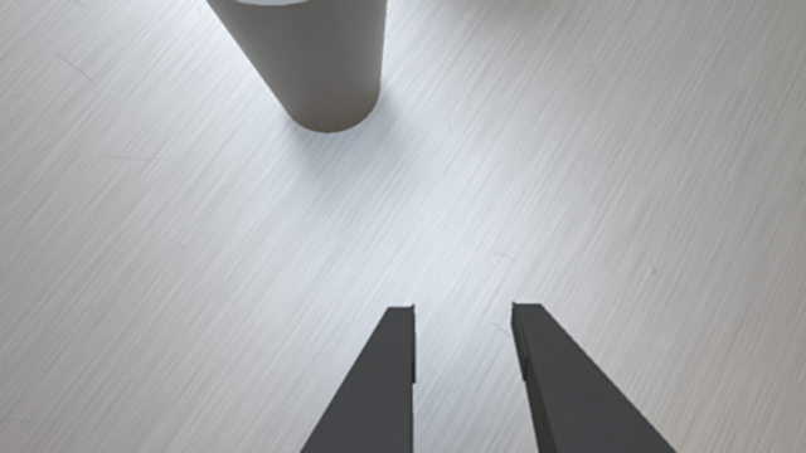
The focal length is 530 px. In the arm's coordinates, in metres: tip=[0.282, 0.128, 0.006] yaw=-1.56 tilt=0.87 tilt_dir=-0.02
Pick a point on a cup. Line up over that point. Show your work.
Cup: at (312, 54)
Spot straight below the gripper: (443, 339)
Error right in the picture: about -0.046 m
Error up in the picture: about 0.095 m
Picture right, in the arm's axes = (cos(yaw), sin(yaw)) = (cos(-1.56), sin(-1.56)) = (0.011, -1.000)
Picture up, in the arm's axes = (-sin(yaw), cos(yaw)) = (1.000, 0.011)
Move = error right * picture right + error up * picture up = -0.046 * (0.011, -1.000) + 0.095 * (1.000, 0.011) = (0.094, 0.047) m
Target = tip + move = (0.282, 0.128) + (0.094, 0.047) = (0.376, 0.175) m
Distance to move = sqrt(0.094^2 + 0.047^2) = 0.105 m
Lined up before moving (within 0.02 m)? 0.105 >= 0.02, so no
